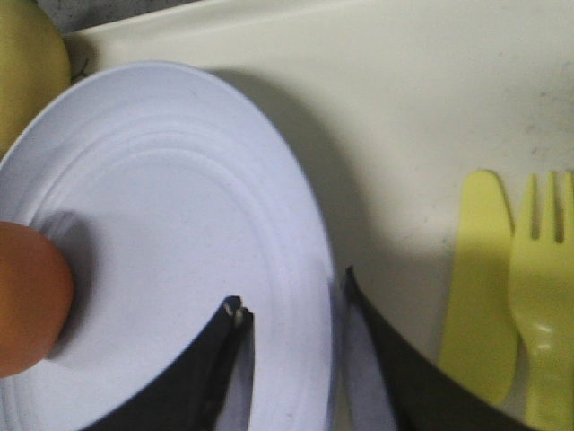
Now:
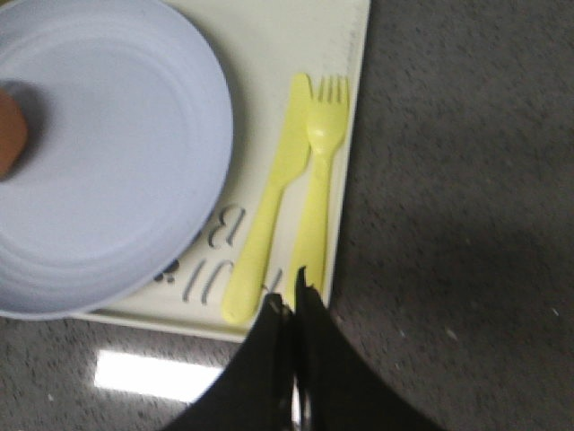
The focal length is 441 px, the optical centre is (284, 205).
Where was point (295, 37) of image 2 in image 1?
[462, 97]
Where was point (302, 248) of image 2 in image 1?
out of view
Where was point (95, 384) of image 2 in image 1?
out of view
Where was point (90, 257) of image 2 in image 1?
out of view
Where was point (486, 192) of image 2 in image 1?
out of view
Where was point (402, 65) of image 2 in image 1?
out of view
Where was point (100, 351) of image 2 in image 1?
out of view
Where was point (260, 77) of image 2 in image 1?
[397, 185]
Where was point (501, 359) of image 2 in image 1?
out of view
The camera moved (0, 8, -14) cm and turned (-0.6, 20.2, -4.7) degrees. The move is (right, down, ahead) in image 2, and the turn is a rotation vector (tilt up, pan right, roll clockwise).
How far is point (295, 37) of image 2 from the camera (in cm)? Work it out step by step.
Same point in image 1: (462, 97)
Lens distortion: small
Corrected for the turn = (462, 97) rotated by (0.6, -20.2, 4.7) degrees = (306, 108)
Disparity in y = 108 - 37 = 71 px
Pixels from centre = 108 - 205 = -97 px
Depth = (focal length * move down - pixels from centre * move ahead) / disparity = (441 * 8 - (-97) * (-14)) / 71 = (3528 - 1358) / 71 = 2170 / 71 = 30.6 cm
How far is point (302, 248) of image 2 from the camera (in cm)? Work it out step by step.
Same point in image 1: out of view, so can't triangulate
Depth by eye: about 27.7 cm
